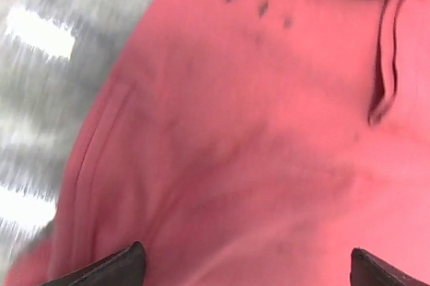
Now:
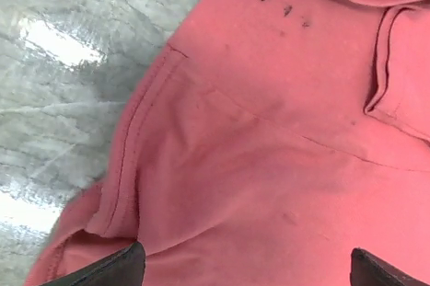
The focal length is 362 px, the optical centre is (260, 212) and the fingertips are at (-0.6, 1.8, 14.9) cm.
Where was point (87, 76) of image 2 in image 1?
[22, 102]
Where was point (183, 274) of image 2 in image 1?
out of view
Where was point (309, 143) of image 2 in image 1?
[304, 168]
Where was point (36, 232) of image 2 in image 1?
out of view
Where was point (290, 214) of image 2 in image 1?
[288, 251]
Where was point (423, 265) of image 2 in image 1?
out of view
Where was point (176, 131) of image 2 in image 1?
[135, 182]
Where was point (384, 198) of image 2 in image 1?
[397, 219]
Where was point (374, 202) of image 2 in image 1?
[385, 226]
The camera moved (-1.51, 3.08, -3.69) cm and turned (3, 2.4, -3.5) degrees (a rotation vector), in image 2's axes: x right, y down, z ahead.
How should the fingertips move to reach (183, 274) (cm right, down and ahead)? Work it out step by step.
In image 1: out of view, so can't triangulate
Estimated depth ≈ 22.2 cm
Right of the camera = (x - centre x) * depth / focal length = (183 - 260) * 22.2 / 362 = -4.7 cm
Down from the camera = (y - centre y) * depth / focal length = (274 - 212) * 22.2 / 362 = 3.8 cm
From the fingertips = (right, down, depth) - fingertips = (-4.7, 3.8, 22.2) - (-0.6, 1.8, 14.9) = (-4.1, 2.0, 7.3) cm
Between the fingers? no
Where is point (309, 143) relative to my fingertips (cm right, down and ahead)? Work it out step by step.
In image 1: (304, 168)
Lens distortion: small
With the camera's turn undone = (304, 168) rotated by (-3, -2.4, 3.5) degrees = (291, 190)
Disparity in y = 190 - 143 = 47 px
Pixels from centre = 190 - 212 = -22 px
Depth = (focal length * move down - pixels from centre * move ahead) / disparity = (362 * 3.08 - (-22) * (-3.69)) / 47 = (1114.96 - 81.18) / 47 = 1033.78 / 47 = 22.0 cm
Right of the camera = (x - centre x) * depth / focal length = (309 - 260) * 22.0 / 362 = 3.0 cm
Down from the camera = (y - centre y) * depth / focal length = (143 - 212) * 22.0 / 362 = -4.2 cm
From the fingertips = (right, down, depth) - fingertips = (3.0, -4.2, 22.0) - (-0.6, 1.8, 14.9) = (3.6, -6.0, 7.1) cm
Between the fingers? no
